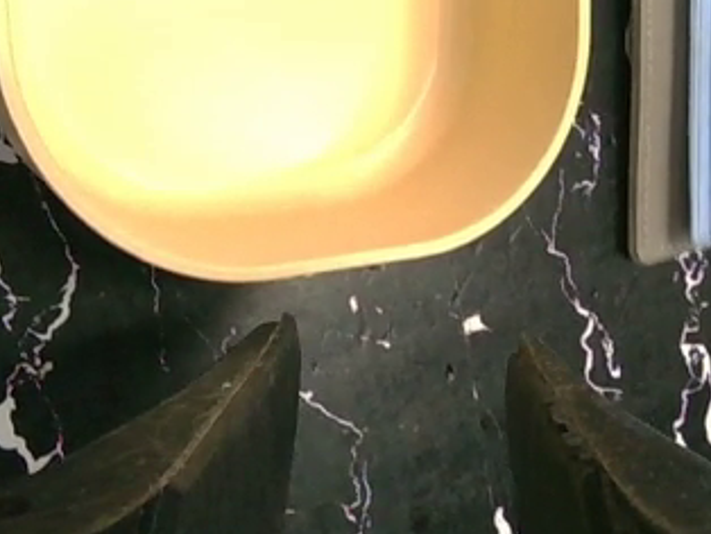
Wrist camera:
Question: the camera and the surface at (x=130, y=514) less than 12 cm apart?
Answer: yes

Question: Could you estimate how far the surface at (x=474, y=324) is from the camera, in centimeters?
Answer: 21.5 cm

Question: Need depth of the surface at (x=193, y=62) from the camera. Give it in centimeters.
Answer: 16.7 cm

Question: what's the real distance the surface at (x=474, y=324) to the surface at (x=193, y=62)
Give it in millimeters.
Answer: 93 mm

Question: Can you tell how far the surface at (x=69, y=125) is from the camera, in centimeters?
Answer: 15.9 cm

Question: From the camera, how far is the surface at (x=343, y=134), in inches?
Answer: 7.3 in

